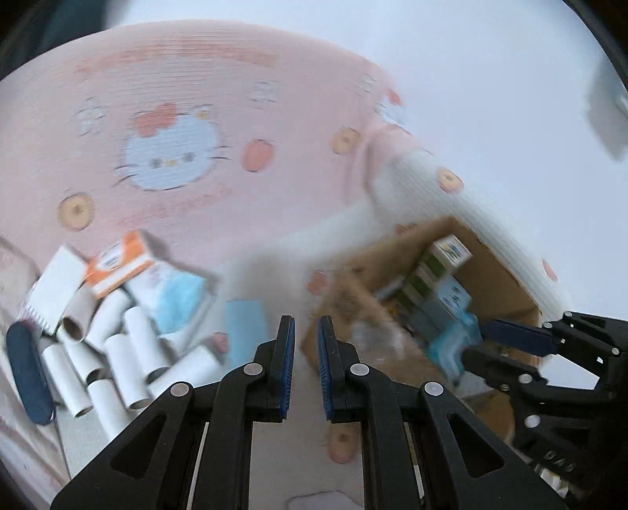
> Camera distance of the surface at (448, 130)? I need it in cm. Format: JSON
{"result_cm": 43.7}
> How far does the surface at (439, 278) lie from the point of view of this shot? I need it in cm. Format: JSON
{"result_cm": 32.6}
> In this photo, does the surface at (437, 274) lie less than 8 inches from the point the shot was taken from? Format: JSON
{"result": false}
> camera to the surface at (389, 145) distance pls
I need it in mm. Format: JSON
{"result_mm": 454}
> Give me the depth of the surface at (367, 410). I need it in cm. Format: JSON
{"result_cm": 6.3}
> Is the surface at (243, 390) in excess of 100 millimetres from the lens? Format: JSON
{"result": false}
